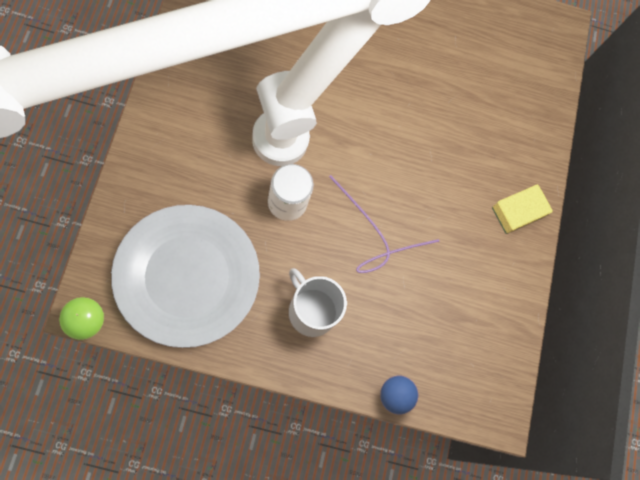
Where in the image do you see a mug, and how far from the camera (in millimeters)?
[315, 304], 1267 millimeters

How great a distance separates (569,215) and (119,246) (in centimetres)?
97.2

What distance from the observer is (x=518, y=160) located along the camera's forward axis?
1.403 m

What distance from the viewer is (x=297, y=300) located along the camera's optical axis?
1.264 metres

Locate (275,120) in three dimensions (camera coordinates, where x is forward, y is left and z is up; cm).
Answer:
(116.4, 7.5, 20.1)

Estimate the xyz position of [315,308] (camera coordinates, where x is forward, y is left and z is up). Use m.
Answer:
(1.265, 0.008, -0.125)

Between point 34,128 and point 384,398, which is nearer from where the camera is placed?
point 384,398

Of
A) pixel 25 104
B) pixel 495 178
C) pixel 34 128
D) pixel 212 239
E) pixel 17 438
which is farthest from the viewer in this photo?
pixel 34 128

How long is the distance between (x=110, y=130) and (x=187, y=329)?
3.409 feet

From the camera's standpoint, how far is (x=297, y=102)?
1137 millimetres

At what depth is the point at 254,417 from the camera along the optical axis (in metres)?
1.889

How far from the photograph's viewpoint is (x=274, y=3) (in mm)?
865

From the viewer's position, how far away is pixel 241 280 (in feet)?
4.112

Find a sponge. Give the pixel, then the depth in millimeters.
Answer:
(521,209), 1334 millimeters

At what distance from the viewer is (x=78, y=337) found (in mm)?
1160

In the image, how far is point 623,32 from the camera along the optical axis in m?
1.530

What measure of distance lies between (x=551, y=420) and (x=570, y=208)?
479 mm

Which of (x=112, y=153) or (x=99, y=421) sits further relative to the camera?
(x=99, y=421)

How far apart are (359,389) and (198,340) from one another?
29.9 cm
